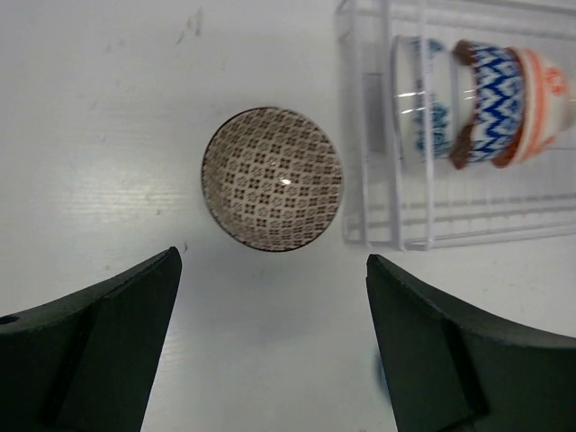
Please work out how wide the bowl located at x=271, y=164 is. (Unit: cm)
11.5 centimeters
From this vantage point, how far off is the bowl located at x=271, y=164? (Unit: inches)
13.1 inches
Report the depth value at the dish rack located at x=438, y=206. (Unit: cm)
42.3 centimeters
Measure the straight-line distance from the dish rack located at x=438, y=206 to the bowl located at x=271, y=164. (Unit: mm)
221 millimeters
